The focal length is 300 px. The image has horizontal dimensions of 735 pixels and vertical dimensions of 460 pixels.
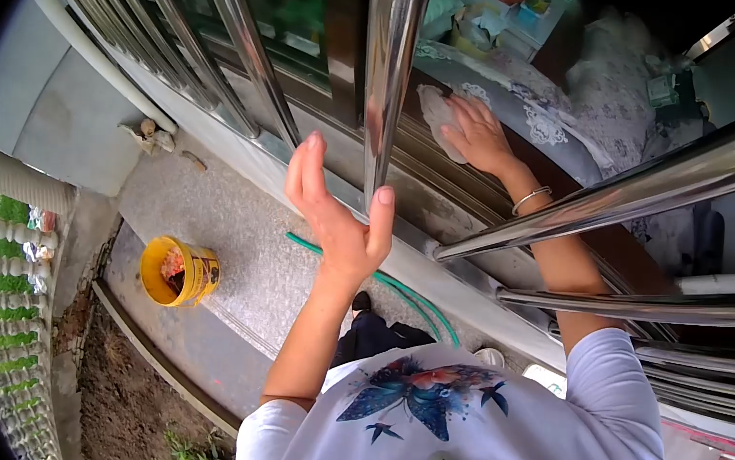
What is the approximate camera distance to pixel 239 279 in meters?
1.451

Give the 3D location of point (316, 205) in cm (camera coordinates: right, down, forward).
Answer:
(-4.0, -1.9, 22.6)

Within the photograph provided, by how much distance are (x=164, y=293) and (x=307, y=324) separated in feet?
3.963

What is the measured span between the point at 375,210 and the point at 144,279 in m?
1.412

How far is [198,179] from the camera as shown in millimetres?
1595

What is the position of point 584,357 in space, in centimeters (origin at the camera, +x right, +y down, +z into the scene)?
(21.4, 13.1, 21.8)

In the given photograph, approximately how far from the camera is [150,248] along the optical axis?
1.128 meters

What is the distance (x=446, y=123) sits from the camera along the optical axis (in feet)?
1.435

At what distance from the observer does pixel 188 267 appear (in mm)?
1121

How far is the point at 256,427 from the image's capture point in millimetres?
265

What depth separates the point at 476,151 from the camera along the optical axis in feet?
1.351

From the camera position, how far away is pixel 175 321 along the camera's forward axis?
4.973 ft

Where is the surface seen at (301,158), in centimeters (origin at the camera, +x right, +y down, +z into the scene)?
(-5.1, -5.4, 21.9)

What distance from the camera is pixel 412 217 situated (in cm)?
47.5
